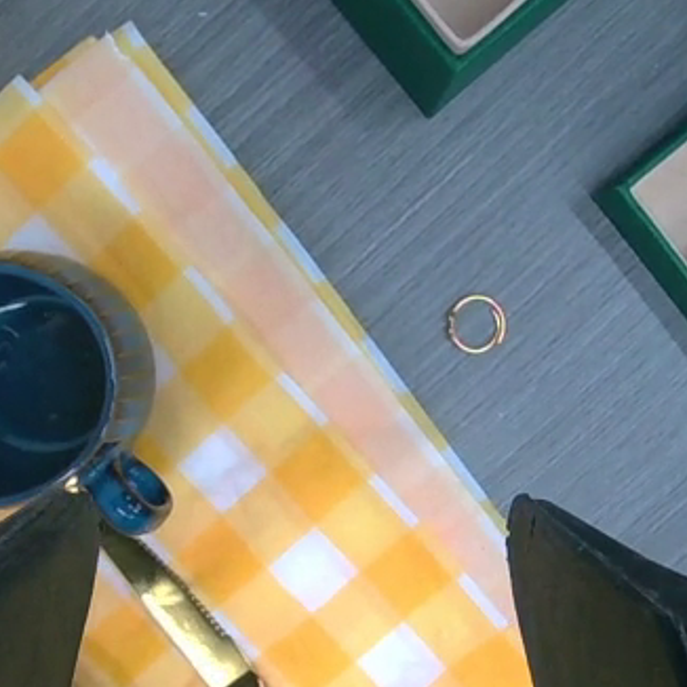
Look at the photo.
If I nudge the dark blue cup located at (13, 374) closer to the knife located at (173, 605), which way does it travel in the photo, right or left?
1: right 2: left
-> 1
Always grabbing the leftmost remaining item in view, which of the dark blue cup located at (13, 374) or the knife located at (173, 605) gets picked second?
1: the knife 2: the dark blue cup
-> 1
